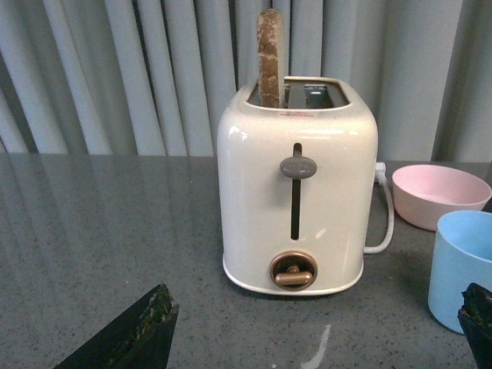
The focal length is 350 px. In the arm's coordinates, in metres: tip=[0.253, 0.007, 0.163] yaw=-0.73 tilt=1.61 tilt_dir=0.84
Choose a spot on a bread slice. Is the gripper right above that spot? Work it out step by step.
Bread slice: pixel (269, 22)
Where the gripper would land: below the picture
Offset right in the picture ≈ -0.019 m
Offset up in the picture ≈ 0.258 m
Picture right, in the arm's axes = (cos(yaw), sin(yaw)) = (cos(-0.73), sin(-0.73)) = (0.745, -0.667)
Picture up, in the arm's axes = (-sin(yaw), cos(yaw)) = (0.667, 0.745)
Move = offset right × picture right + offset up × picture up = -0.019 × (0.745, -0.667) + 0.258 × (0.667, 0.745) = (0.158, 0.205) m
Target = tip + move = (0.253, 0.007) + (0.158, 0.205) = (0.411, 0.212) m
Distance to move = √(0.158² + 0.205²) = 0.259 m
Lined up (within 0.02 m)? 0.259 ≥ 0.02, so no
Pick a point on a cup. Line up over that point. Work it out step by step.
Cup: pixel (484, 249)
Where the gripper would land: below the picture
Offset right in the picture ≈ 0.175 m
Offset up in the picture ≈ 0.175 m
Picture right, in the arm's axes = (cos(yaw), sin(yaw)) = (cos(-0.73), sin(-0.73)) = (0.745, -0.667)
Picture up, in the arm's axes = (-sin(yaw), cos(yaw)) = (0.667, 0.745)
Move = offset right × picture right + offset up × picture up = 0.175 × (0.745, -0.667) + 0.175 × (0.667, 0.745) = (0.247, 0.014) m
Target = tip + move = (0.253, 0.007) + (0.247, 0.014) = (0.500, 0.021) m
Distance to move = √(0.247² + 0.014²) = 0.247 m
Lined up before the move (within 0.02 m)? 0.247 ≥ 0.02, so no
